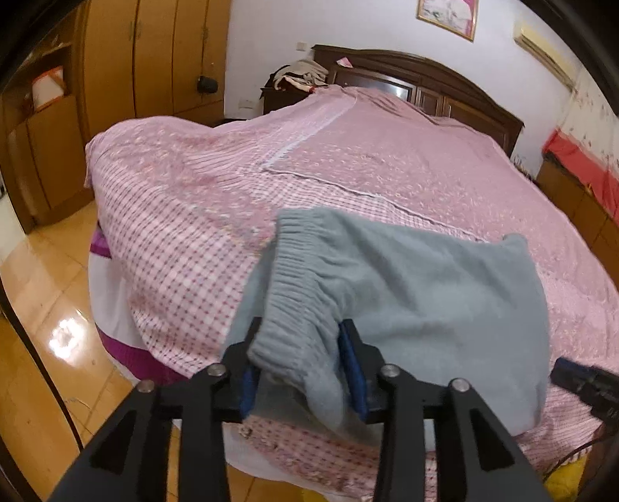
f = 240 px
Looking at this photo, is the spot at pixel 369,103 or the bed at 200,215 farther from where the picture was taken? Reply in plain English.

Between the spot at pixel 369,103 and the bed at 200,215, the more distant from the lens is the spot at pixel 369,103.

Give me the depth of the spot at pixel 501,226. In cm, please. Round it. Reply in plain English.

The spot at pixel 501,226 lies at roughly 32 cm from the camera.

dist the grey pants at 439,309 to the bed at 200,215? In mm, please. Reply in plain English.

The direct distance between the grey pants at 439,309 and the bed at 200,215 works out to 190 mm.

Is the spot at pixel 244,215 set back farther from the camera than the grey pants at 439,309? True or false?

True

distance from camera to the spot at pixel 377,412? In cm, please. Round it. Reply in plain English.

Looking through the camera, the spot at pixel 377,412 is about 6 cm away.

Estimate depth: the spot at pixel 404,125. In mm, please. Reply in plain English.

From the lens, the spot at pixel 404,125 is about 952 mm away.

